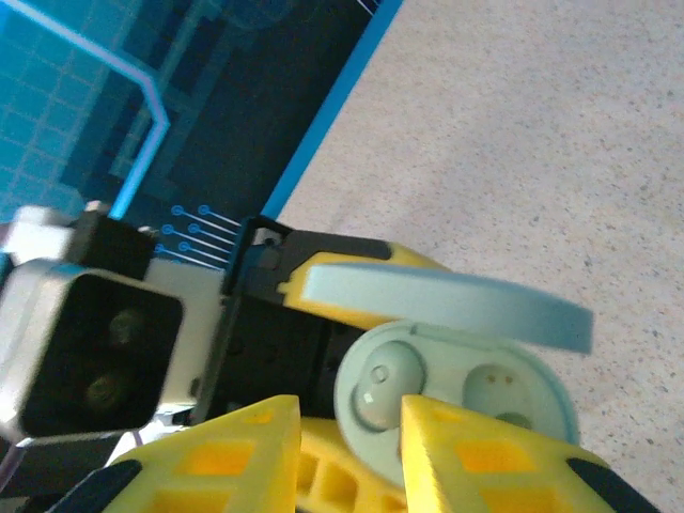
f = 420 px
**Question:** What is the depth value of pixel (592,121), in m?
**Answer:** 0.382m

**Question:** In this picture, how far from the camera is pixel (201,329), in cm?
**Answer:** 15.7cm

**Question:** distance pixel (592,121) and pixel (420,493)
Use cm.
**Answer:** 41.4cm

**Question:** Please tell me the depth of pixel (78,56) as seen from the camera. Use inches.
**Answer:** 21.2in

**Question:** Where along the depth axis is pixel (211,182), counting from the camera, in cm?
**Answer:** 70.3cm

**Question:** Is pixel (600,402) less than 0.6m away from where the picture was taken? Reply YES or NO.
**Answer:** YES

